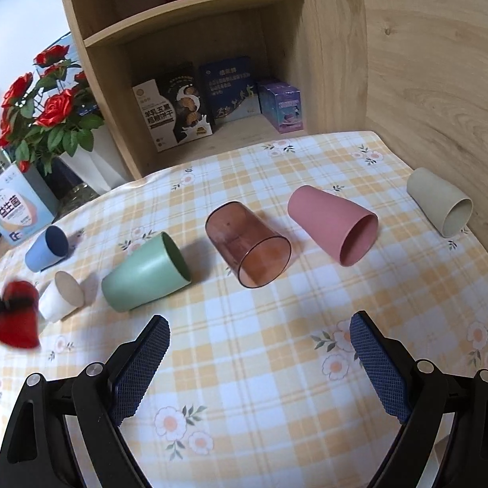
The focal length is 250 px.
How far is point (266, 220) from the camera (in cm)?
36.2
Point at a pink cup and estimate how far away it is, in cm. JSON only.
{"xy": [339, 224], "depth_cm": 25.4}
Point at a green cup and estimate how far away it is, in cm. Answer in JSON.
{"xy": [154, 271], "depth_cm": 26.0}
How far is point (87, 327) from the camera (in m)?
0.289
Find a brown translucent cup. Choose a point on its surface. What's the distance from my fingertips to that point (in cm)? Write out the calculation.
Where the fingertips would meet: at (259, 321), depth ≈ 12.9 cm
Brown translucent cup: at (249, 237), depth ≈ 25.4 cm
Forward = object depth − fingertip depth = 25.4 − 12.9 = 12.5 cm
Right of the fingertips ≈ -0.9 cm
Down from the fingertips ≈ -5.3 cm
Distance = √(forward² + right² + down²) = √(12.5² + (-0.9)² + (-5.3)²) = 13.6 cm
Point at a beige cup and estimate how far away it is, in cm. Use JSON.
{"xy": [445, 205], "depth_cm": 25.7}
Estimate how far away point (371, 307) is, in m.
0.252
